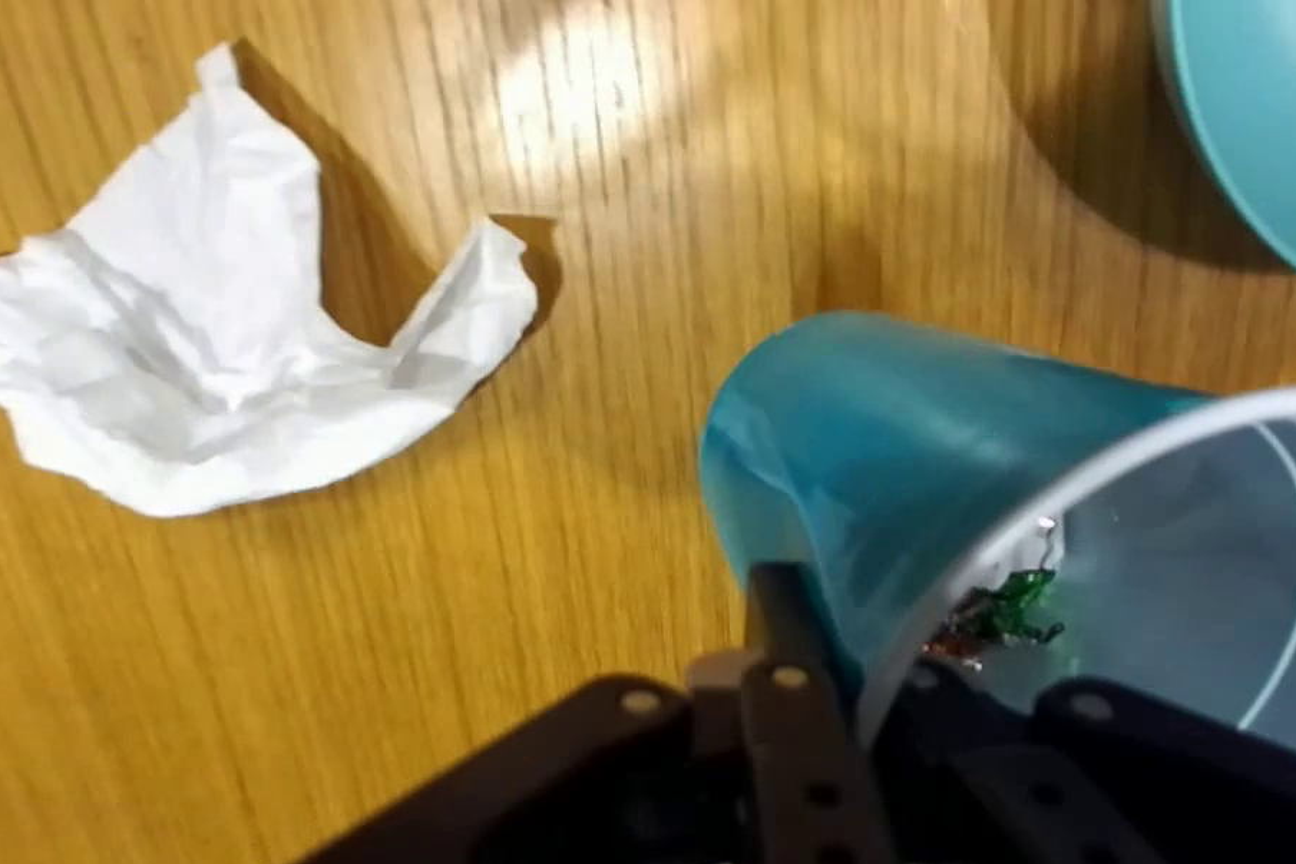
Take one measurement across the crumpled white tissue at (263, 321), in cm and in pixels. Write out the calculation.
Actual size ≈ 11.9 cm
Endpoints: (136, 152), (372, 466)
Size in pixels = sqrt((372 - 136)^2 + (466 - 152)^2) = 393 px
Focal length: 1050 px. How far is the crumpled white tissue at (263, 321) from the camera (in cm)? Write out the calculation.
Distance = focal length * actual size / size in pixels = 1050 * 11.9 / 393 = 31.8 cm
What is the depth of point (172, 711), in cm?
45.1
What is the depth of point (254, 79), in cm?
32.4
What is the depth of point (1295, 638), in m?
0.17
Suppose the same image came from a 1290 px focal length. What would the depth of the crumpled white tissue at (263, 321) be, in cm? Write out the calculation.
Distance = focal length * actual size / size in pixels = 1290 * 11.9 / 393 = 39.1 cm
